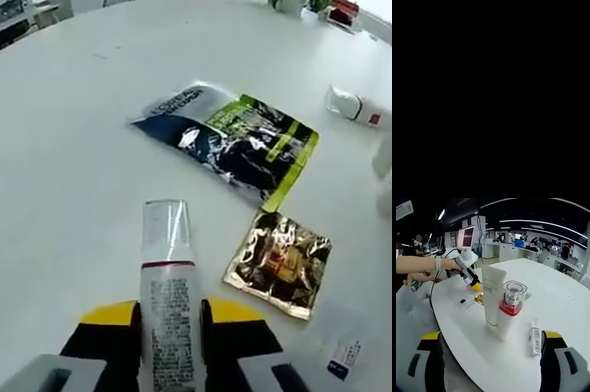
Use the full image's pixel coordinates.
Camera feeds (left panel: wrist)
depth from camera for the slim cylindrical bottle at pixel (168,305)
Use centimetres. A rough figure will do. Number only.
10

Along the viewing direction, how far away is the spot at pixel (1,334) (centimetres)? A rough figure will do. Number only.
10

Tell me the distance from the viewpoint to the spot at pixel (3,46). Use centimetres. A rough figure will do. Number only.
173

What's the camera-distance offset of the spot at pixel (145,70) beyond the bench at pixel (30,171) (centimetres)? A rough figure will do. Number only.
11

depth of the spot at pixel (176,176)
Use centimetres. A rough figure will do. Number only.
18

